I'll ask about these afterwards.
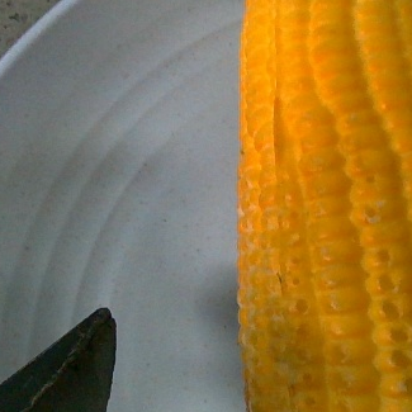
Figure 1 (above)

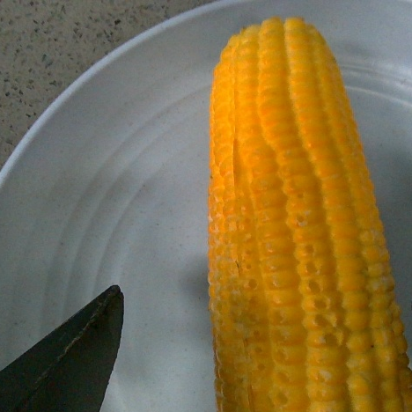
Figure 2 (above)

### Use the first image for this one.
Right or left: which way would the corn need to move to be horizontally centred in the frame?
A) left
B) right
A)

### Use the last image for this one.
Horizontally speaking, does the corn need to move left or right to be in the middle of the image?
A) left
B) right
A)

